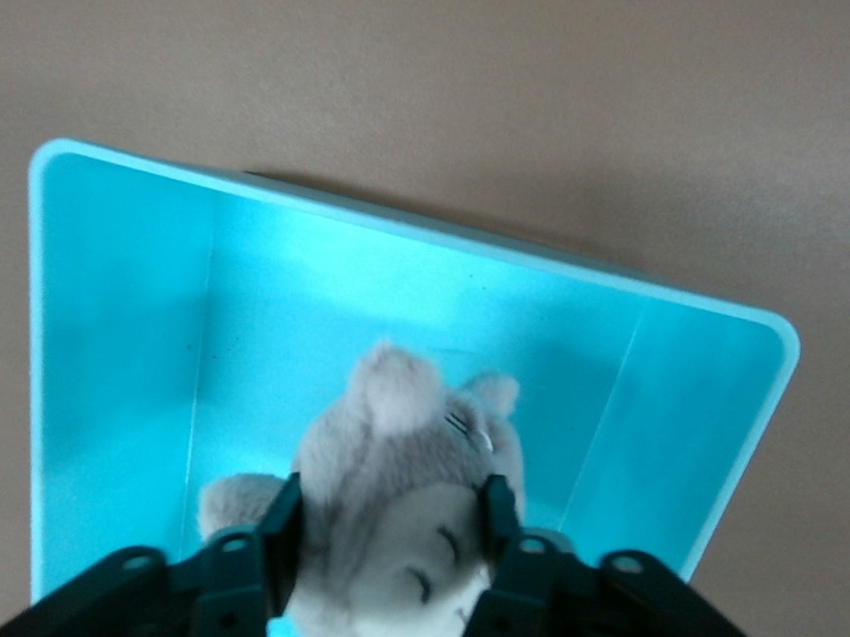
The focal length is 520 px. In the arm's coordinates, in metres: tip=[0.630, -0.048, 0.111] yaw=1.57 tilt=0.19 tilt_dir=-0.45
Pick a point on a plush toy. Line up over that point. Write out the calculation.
Plush toy: at (393, 463)
Spot straight below the gripper: (396, 518)
Error right in the picture ≈ 0.002 m
Error up in the picture ≈ 0.029 m
Picture right, in the arm's axes = (cos(yaw), sin(yaw)) = (cos(1.57), sin(1.57)) = (0.001, 1.000)
Picture up, in the arm's axes = (-sin(yaw), cos(yaw)) = (-1.000, 0.001)
Move = error right · picture right + error up · picture up = 0.002 · (0.001, 1.000) + 0.029 · (-1.000, 0.001) = (-0.029, 0.002) m
Target = tip + move = (0.630, -0.048) + (-0.029, 0.002) = (0.601, -0.046) m
Distance to move = √((-0.029)² + 0.002²) = 0.029 m
Lined up to begin with (within 0.02 m)? 0.029 ≥ 0.02, so no
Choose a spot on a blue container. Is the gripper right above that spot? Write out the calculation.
Blue container: at (210, 301)
Spot straight below the gripper: (396, 518)
Error right in the picture ≈ -0.113 m
Error up in the picture ≈ 0.047 m
Picture right, in the arm's axes = (cos(yaw), sin(yaw)) = (cos(1.57), sin(1.57)) = (0.001, 1.000)
Picture up, in the arm's axes = (-sin(yaw), cos(yaw)) = (-1.000, 0.001)
Move = error right · picture right + error up · picture up = -0.113 · (0.001, 1.000) + 0.047 · (-1.000, 0.001) = (-0.047, -0.113) m
Target = tip + move = (0.630, -0.048) + (-0.047, -0.113) = (0.583, -0.161) m
Distance to move = √((-0.047)² + (-0.113)²) = 0.122 m
Lined up (within 0.02 m)? 0.122 ≥ 0.02, so no
